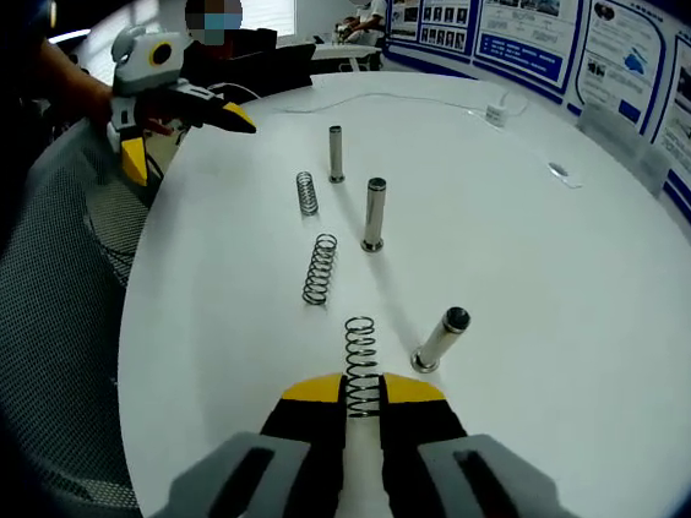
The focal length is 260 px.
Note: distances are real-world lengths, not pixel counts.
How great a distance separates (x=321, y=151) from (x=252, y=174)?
9.0 centimetres

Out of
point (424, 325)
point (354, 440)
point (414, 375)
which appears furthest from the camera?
point (424, 325)

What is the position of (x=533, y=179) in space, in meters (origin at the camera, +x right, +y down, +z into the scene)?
(0.258, -0.110, 0.274)

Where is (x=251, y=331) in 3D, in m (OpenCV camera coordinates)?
(-0.061, 0.046, 0.154)

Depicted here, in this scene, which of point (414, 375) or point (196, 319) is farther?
point (196, 319)

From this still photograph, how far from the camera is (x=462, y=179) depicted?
261 millimetres

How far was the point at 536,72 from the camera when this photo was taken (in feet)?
4.307

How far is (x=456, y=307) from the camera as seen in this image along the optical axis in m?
0.096

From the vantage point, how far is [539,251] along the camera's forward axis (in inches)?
7.54

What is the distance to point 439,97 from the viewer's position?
1.645ft

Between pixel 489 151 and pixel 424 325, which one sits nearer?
pixel 424 325

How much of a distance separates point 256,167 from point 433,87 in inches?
23.22

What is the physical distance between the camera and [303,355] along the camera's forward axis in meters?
0.144

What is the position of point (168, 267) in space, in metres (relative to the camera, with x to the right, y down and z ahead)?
(-0.156, 0.008, 0.188)

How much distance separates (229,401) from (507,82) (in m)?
2.866

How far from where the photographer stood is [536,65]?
1.266 metres

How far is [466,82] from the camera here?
2.312ft

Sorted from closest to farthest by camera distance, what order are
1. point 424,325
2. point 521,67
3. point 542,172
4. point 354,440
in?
point 354,440
point 424,325
point 542,172
point 521,67

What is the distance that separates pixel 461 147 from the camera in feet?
1.042

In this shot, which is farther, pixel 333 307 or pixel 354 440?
pixel 333 307

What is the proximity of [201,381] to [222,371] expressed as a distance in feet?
0.055

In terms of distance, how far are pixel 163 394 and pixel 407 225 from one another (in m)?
0.229

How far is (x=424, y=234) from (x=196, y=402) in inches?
8.25
